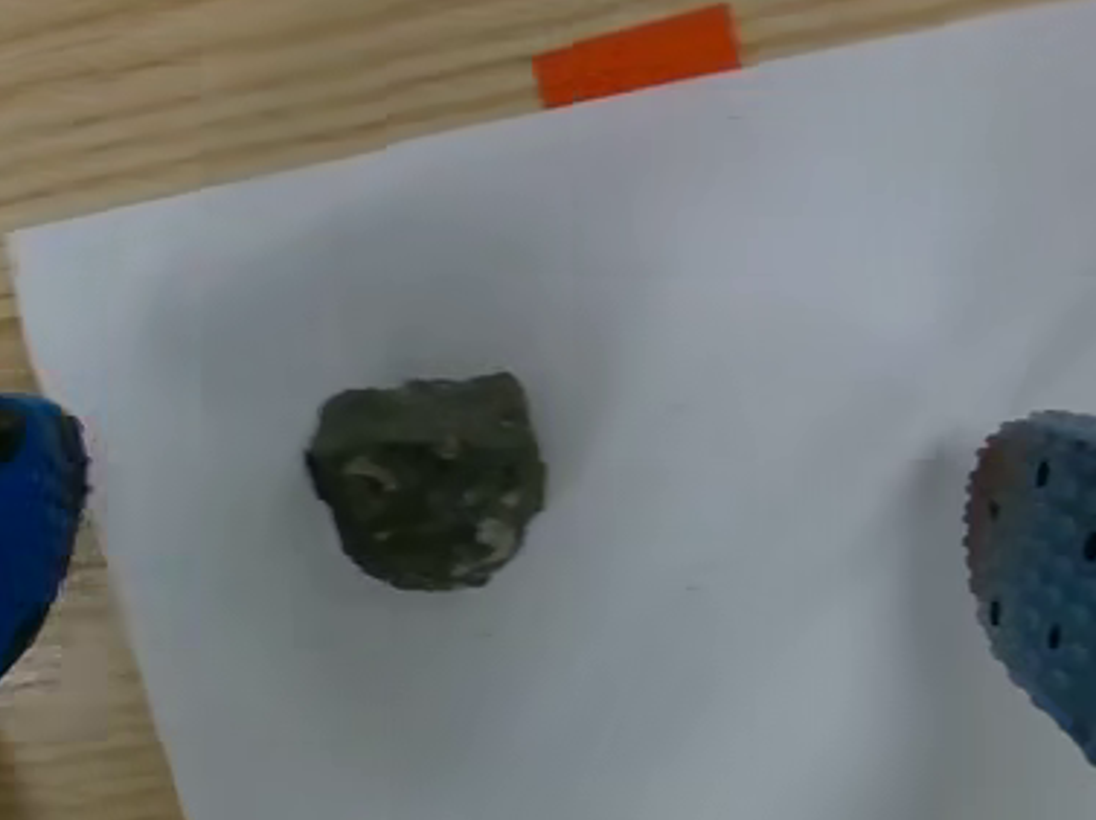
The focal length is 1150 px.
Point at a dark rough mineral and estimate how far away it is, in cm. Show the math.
Position in the image: (428, 472)
Edge pixels: (322, 497), (544, 473)
Size in the image = sqrt((544 - 322)^2 + (497 - 473)^2) = 223 px
Actual size ≈ 2.3 cm
Distance = focal length * actual size / size in the image = 1150 * 2.3 / 223 = 11.9 cm
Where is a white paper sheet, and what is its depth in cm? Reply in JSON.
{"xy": [687, 815], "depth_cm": 14.1}
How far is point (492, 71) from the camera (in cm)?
11.6
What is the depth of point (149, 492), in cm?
13.5
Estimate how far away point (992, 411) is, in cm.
12.1
